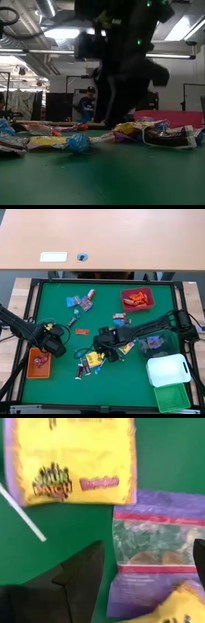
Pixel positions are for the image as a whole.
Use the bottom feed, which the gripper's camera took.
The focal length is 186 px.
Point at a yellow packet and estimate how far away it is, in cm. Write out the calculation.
Location: (69, 460)
Edge pixels: (4, 462), (136, 462)
Size in the image = 136 − 4 = 132 px
Actual size ≈ 8.2 cm
Depth = focal length × actual size / size in the image = 186 × 8.2 / 132 = 11.6 cm
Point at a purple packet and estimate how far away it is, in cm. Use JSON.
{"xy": [160, 544], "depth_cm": 13.5}
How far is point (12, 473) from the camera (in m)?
0.111
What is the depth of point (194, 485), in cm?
14.0
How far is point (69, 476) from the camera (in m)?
0.116
